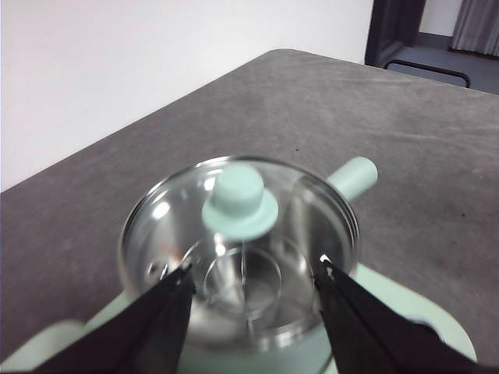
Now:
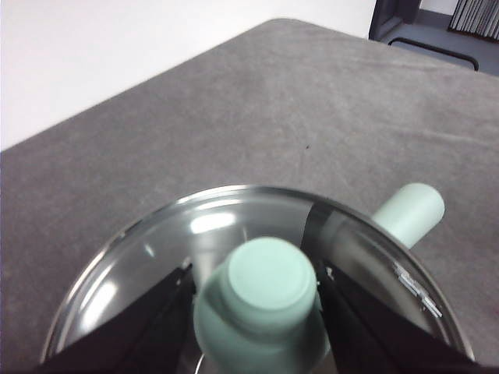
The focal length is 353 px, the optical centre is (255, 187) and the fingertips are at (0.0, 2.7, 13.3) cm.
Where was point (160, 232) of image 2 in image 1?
[188, 184]
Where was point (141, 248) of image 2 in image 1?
[178, 191]
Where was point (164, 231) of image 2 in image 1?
[191, 184]
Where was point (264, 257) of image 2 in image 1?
[239, 177]
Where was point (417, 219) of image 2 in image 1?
[357, 180]
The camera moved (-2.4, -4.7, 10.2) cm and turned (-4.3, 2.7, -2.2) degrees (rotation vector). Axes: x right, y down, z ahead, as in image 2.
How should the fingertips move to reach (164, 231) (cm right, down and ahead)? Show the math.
In image 1: (191, 184)
Lens distortion: small
With the camera's turn undone = (191, 184) rotated by (4.3, -2.7, 2.2) degrees = (174, 154)
Disparity in y = 154 - 231 = -77 px
Pixels from centre = 154 - 187 = -33 px
Depth = (focal length * move down - pixels from centre * move ahead) / disparity = (353 * (-4.7) - (-33) * 10.2) / (-77) = (-1659.1 - (-336.6)) / (-77) = -1322.5 / (-77) = 17.2 cm
Right of the camera = (x - centre x) * depth / focal length = (164 - 255) * 17.2 / 353 = -4.4 cm
Down from the camera = (y - centre y) * depth / focal length = (231 - 187) * 17.2 / 353 = 2.1 cm
From the fingertips = (right, down, depth) - fingertips = (-4.4, 2.1, 17.2) - (0.0, 2.7, 13.3) = (-4.4, -0.6, 3.9) cm
Between the fingers? no
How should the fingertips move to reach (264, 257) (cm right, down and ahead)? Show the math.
In image 1: (239, 177)
Lens distortion: small
With the camera's turn undone = (239, 177) rotated by (4.3, -2.7, 2.2) degrees = (223, 149)
Disparity in y = 149 - 257 = -108 px
Pixels from centre = 149 - 187 = -38 px
Depth = (focal length * move down - pixels from centre * move ahead) / disparity = (353 * (-4.7) - (-38) * 10.2) / (-108) = (-1659.1 - (-387.6)) / (-108) = -1271.5 / (-108) = 11.8 cm
Right of the camera = (x - centre x) * depth / focal length = (264 - 255) * 11.8 / 353 = 0.3 cm
Down from the camera = (y - centre y) * depth / focal length = (257 - 187) * 11.8 / 353 = 2.3 cm
From the fingertips = (right, down, depth) - fingertips = (0.3, 2.3, 11.8) - (0.0, 2.7, 13.3) = (0.3, -0.4, -1.5) cm
Between the fingers? yes
